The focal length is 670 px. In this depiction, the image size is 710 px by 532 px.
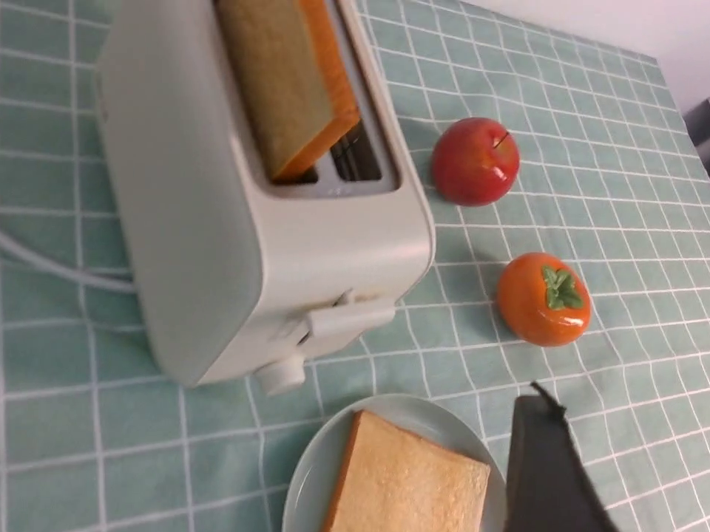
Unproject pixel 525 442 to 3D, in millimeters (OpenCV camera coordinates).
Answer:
(25, 27, 98)

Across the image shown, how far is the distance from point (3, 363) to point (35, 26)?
0.250m

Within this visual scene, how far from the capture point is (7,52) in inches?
18.75

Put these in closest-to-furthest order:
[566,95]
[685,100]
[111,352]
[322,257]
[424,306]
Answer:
1. [322,257]
2. [111,352]
3. [424,306]
4. [566,95]
5. [685,100]

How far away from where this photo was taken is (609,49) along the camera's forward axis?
953 millimetres

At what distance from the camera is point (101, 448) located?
40.5 centimetres

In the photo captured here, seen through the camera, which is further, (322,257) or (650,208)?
(650,208)

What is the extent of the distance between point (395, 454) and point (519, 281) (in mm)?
184

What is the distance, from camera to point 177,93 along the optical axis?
1.092 ft

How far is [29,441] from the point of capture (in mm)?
388

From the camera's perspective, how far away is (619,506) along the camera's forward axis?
0.583m

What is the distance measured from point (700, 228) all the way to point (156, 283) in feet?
2.511

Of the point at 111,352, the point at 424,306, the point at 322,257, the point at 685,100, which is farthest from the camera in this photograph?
the point at 685,100

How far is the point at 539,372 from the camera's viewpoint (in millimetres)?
602

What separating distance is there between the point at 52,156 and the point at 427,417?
0.319 metres

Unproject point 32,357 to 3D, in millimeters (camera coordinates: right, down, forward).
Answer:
(-188, 54, 405)

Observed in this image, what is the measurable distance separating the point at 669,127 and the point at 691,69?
134 millimetres

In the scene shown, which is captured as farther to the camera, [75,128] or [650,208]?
[650,208]

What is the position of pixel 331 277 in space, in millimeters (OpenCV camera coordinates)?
(-11, 6, 323)

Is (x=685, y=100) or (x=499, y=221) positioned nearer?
(x=499, y=221)

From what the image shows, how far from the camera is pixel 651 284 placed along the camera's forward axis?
0.759m

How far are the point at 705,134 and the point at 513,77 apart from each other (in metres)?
0.578

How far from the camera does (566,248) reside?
698 millimetres
